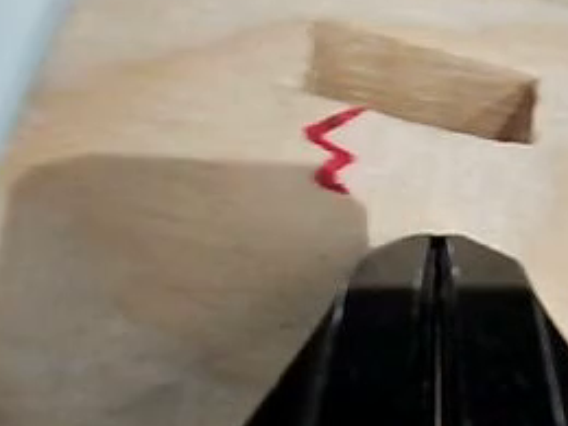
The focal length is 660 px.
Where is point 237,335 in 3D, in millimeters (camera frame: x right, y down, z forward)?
(-6, 18, 100)

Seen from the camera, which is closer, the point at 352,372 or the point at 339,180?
the point at 352,372

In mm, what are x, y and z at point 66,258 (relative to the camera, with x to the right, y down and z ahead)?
(-30, 7, 106)

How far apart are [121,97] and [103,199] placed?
0.018 meters

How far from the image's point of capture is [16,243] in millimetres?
107

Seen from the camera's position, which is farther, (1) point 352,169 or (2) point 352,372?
(1) point 352,169

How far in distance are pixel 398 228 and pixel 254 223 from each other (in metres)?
0.023

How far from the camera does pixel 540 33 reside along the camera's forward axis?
0.397 ft

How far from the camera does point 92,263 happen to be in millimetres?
105

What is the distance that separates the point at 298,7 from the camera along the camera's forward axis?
0.124 metres

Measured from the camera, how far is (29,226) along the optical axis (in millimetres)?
108

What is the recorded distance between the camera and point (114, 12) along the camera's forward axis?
0.124 m

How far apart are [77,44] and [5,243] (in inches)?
1.41

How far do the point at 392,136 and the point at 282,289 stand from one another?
1.29 inches

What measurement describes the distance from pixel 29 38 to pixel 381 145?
7.3cm

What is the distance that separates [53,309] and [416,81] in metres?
0.073

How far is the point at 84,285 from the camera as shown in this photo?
0.104m

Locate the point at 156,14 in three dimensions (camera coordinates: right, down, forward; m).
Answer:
(-0.021, -0.035, 0.123)

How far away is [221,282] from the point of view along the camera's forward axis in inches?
4.08

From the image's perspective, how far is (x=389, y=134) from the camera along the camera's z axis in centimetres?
11.4
